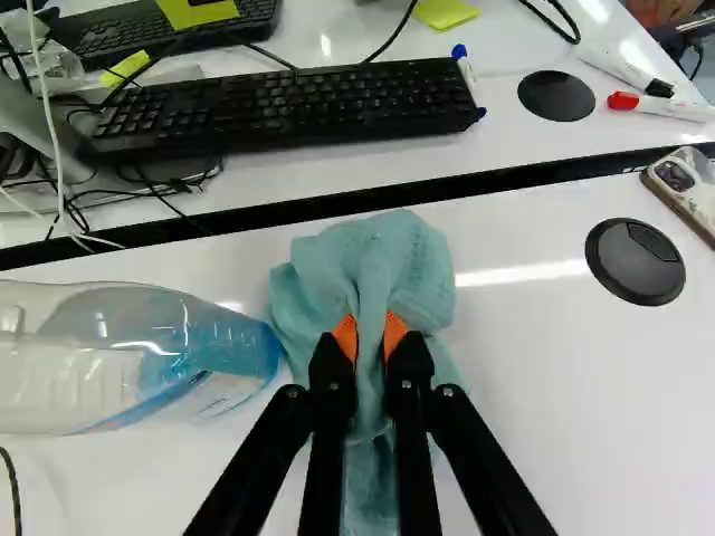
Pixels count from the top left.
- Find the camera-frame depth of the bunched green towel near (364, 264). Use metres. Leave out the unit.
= 0.154
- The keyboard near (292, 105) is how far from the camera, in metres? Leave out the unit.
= 0.301
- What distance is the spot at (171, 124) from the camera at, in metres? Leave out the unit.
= 0.295
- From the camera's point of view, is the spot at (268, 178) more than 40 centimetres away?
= no
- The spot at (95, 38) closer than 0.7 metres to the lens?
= yes
